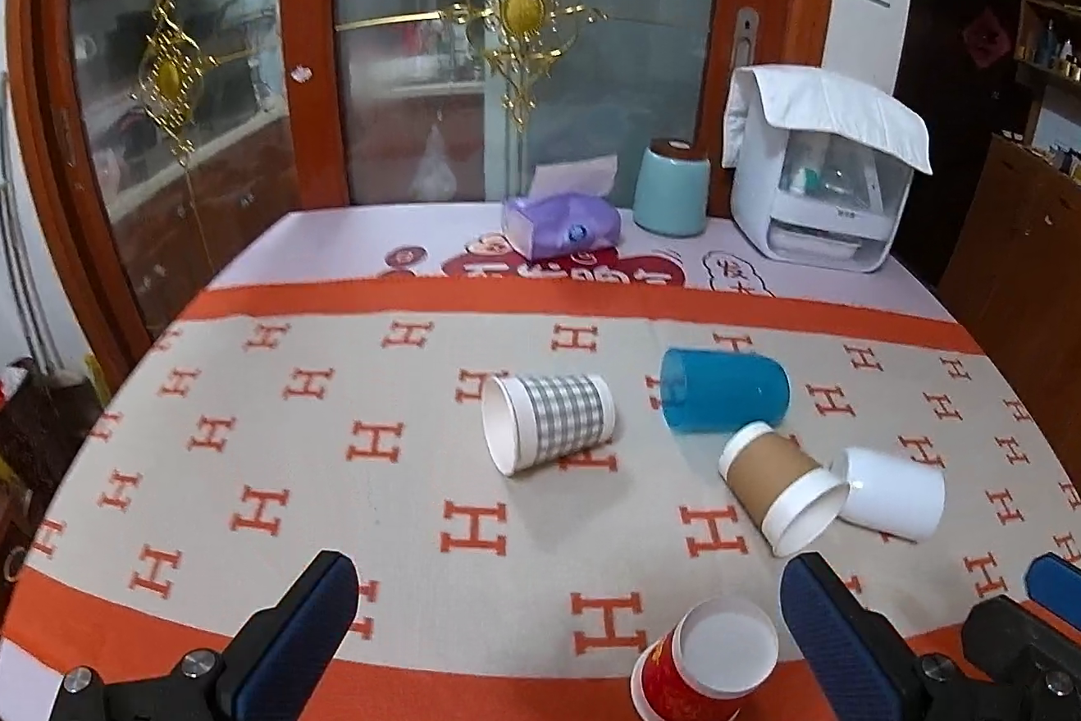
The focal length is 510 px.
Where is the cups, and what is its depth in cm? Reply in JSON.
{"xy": [550, 423], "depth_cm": 35.1}
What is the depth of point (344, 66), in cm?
61.8
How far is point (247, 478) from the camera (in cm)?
35.6
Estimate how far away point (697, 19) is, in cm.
59.3
